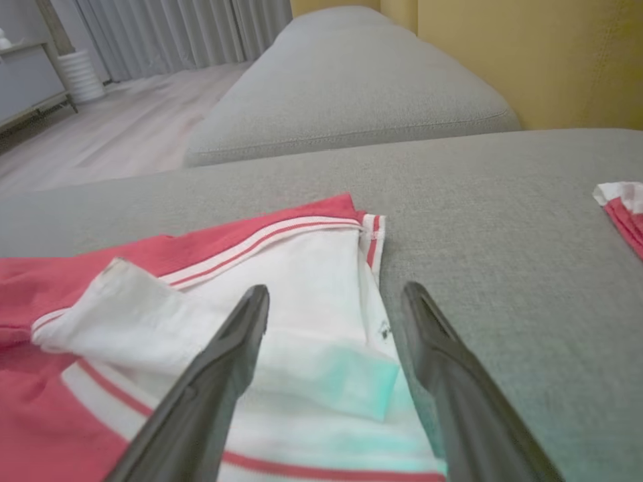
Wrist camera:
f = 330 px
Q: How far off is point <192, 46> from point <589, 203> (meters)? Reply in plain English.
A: The real-world distance between point <589, 203> and point <192, 46> is approximately 3.801 m.
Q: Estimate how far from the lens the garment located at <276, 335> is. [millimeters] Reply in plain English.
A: The garment located at <276, 335> sits 134 mm from the camera.
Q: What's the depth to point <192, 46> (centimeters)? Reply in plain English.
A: In this image, the depth of point <192, 46> is roughly 325.6 cm.
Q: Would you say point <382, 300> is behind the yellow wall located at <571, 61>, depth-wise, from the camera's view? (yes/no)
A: No
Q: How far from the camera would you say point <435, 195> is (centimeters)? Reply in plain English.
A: Measured from the camera, point <435, 195> is 24.0 cm away.
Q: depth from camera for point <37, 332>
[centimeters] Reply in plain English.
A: The estimated depth of point <37, 332> from the camera is 13.9 cm.
